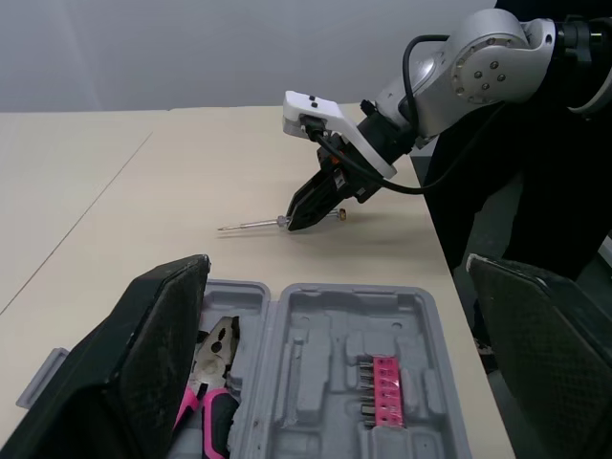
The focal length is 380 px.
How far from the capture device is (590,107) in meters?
0.277

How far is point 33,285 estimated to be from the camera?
341mm

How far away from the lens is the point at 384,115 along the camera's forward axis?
317 millimetres

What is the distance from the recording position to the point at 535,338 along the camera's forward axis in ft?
0.238

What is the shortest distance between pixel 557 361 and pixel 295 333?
0.745 ft

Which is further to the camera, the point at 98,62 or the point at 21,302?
the point at 98,62

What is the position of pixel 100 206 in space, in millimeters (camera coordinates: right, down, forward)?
(-239, -26, 436)

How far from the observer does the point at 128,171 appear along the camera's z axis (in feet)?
1.632

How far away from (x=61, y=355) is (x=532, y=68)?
397 mm

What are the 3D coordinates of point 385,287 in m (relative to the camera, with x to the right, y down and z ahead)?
(0.062, 0.046, 0.296)

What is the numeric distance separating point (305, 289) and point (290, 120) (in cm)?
13.4

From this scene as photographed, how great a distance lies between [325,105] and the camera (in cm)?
30.5

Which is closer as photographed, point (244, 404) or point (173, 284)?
point (173, 284)

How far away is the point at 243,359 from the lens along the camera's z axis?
261 millimetres

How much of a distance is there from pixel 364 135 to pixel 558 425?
27.5 centimetres

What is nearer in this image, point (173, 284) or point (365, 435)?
point (173, 284)

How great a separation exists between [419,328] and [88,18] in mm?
1027

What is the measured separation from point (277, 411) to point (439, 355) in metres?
0.112

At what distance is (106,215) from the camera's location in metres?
0.420

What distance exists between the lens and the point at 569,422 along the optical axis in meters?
0.064

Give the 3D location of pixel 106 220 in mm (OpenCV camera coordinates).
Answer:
(-220, -9, 414)

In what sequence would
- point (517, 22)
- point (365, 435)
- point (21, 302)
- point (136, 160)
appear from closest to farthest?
point (365, 435) → point (517, 22) → point (21, 302) → point (136, 160)

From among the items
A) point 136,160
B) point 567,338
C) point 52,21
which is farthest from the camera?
point 52,21
